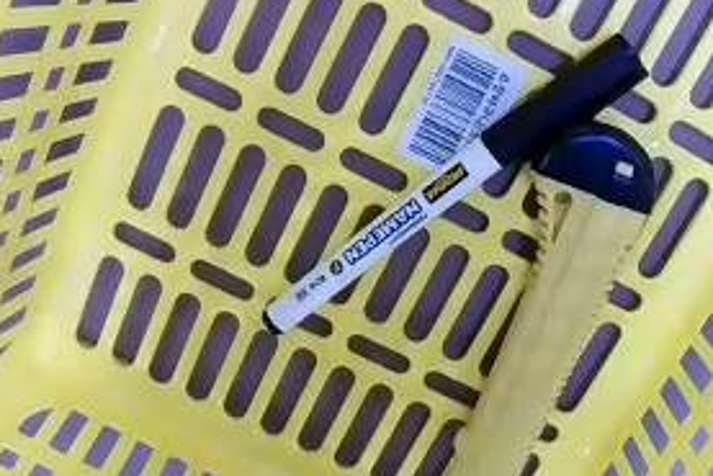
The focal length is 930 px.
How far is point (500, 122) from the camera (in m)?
0.26
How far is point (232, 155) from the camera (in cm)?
27.1
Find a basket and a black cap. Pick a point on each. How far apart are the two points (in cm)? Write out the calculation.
Basket: at (42, 45), depth: about 20.0 cm
Black cap: at (585, 86), depth: about 25.1 cm
Difference across the image: about 13.5 cm
Depth difference = 25.1 - 20.0 = 5.1 cm
Total distance = sqrt(difference across the image^2 + depth difference^2) = sqrt(13.5^2 + 5.1^2) = 14.4 cm
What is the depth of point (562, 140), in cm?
25.8
